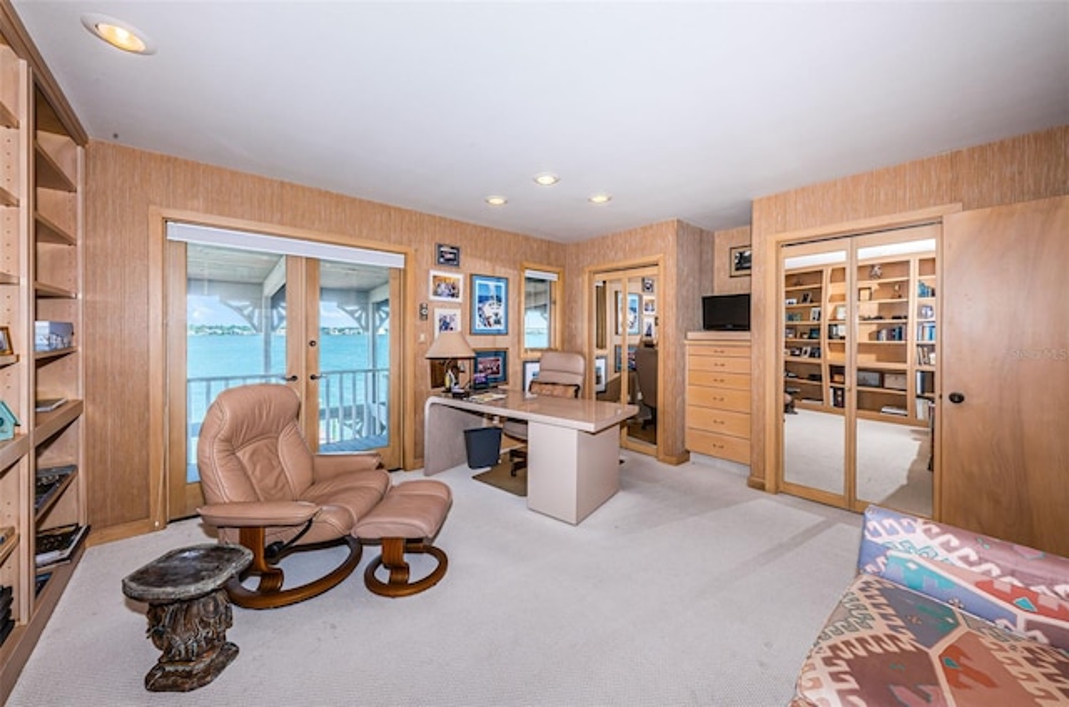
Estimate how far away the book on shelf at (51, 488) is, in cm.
233.0
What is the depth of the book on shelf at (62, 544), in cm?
228.3
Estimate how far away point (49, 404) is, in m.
2.395
